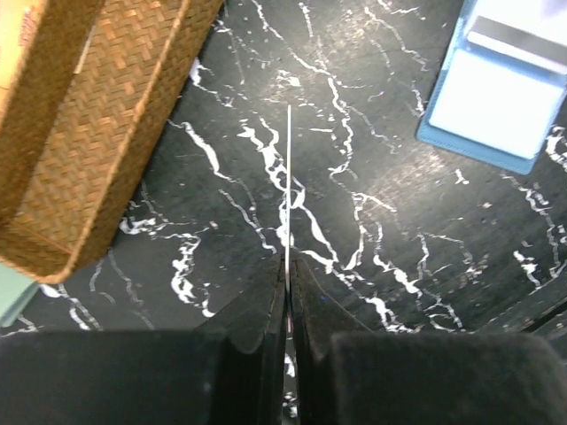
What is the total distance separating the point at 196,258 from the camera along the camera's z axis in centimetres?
34.7

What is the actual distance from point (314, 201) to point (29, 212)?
25.0cm

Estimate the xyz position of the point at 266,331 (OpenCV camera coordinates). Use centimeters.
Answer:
(-0.3, 2.3, 7.5)

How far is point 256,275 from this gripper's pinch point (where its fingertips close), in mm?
206

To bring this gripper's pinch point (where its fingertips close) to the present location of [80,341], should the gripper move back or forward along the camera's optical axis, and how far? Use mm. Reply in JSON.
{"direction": "back", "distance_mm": 116}

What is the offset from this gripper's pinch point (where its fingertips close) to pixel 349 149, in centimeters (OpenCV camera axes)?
(5.4, -7.3, 17.5)

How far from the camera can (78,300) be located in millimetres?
359

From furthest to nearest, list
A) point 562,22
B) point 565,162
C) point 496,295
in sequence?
point 496,295, point 565,162, point 562,22

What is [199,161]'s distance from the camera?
33.0cm

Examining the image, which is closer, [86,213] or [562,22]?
[562,22]

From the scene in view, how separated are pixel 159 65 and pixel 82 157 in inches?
4.94

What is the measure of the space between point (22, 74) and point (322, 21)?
22.2 cm

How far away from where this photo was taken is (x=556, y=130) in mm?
316

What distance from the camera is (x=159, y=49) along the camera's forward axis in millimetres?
312

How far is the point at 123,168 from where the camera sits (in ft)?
0.928

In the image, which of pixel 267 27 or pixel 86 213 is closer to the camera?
pixel 267 27

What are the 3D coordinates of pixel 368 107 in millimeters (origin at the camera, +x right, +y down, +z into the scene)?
(71, -87, 317)

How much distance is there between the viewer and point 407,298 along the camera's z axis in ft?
1.146

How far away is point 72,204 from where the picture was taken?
338 mm

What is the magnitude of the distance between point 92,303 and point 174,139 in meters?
0.173

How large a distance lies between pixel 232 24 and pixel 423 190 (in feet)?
0.688

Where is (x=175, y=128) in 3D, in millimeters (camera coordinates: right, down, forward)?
(-90, -70, 325)

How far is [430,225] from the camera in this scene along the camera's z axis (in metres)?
0.335

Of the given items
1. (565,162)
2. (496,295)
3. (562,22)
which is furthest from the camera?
(496,295)

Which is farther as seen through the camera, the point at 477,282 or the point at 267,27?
the point at 477,282

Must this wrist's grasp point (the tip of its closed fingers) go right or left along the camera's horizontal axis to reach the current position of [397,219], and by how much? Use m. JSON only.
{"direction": "right", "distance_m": 0.099}

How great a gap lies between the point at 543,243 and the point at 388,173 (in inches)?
6.19
